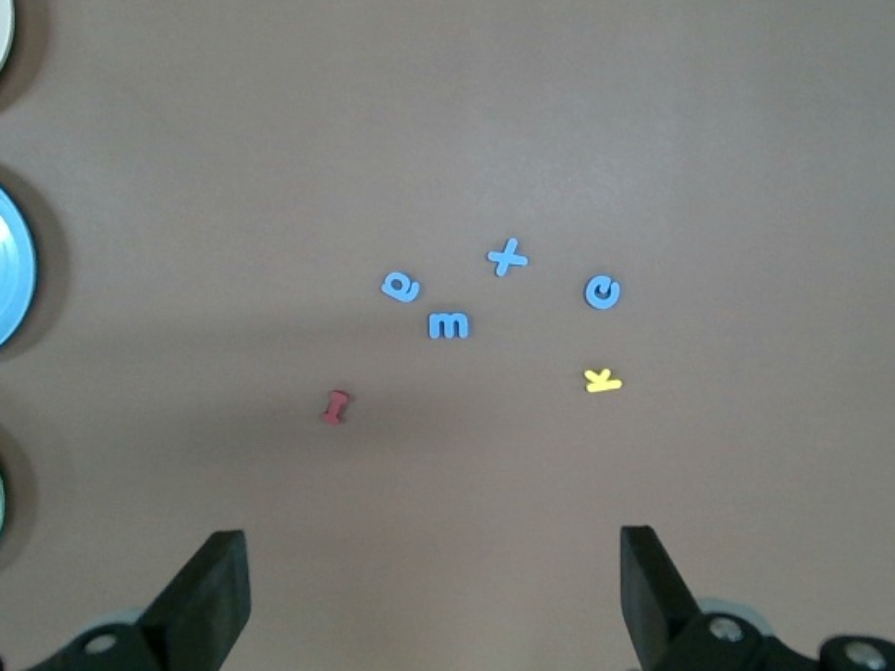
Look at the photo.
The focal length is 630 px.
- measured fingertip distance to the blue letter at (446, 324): 43.7 cm
